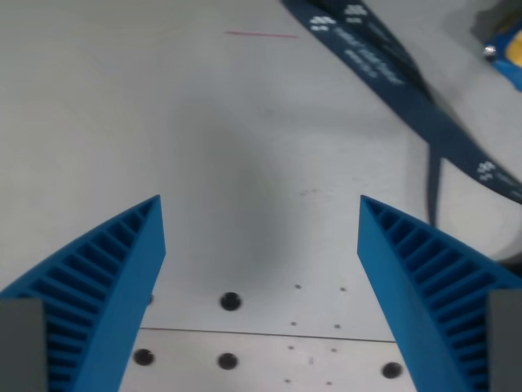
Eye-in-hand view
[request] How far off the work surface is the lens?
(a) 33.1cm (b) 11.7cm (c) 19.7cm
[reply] a
